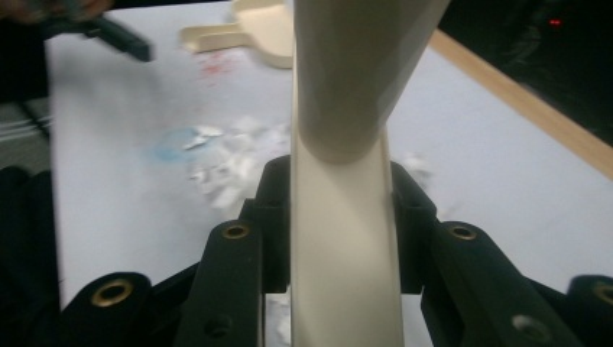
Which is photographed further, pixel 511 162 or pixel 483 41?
pixel 483 41

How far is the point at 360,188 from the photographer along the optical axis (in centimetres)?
9.0

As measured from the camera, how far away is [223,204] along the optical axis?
0.847 feet

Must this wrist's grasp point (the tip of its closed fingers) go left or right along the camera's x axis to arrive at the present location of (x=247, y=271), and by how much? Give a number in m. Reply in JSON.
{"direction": "left", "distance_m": 0.020}

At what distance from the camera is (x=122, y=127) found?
302 mm

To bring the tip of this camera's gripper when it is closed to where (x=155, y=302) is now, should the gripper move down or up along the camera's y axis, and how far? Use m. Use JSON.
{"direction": "down", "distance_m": 0.018}

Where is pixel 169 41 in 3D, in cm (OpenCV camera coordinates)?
(-17.7, -17.4, 40.8)

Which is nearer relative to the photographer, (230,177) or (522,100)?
(230,177)

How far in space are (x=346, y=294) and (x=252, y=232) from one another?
0.027 metres

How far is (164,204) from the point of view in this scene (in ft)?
0.831

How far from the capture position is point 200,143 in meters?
0.299

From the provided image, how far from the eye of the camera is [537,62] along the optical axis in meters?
1.628

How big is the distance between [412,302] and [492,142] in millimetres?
223

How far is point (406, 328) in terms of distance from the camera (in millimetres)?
214

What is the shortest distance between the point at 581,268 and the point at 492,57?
64.86 inches

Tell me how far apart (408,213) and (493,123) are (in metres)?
0.361

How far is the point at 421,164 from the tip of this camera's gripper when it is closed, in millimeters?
231

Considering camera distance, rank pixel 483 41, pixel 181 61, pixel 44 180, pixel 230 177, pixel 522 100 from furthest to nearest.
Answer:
pixel 483 41
pixel 522 100
pixel 181 61
pixel 44 180
pixel 230 177

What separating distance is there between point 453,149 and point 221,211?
0.247 m

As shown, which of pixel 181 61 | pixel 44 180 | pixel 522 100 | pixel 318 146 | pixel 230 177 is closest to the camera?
pixel 318 146

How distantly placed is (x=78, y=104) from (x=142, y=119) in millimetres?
69

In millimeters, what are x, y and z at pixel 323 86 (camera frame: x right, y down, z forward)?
(4, -21, 76)

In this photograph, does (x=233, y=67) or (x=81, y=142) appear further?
(x=233, y=67)

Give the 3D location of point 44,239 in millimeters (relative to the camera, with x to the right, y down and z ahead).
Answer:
(-216, 54, 257)

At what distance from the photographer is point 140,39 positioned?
0.226m

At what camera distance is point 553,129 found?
40.8 cm

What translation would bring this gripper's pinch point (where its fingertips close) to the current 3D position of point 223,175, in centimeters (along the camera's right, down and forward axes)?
(-7.9, -0.7, 15.8)
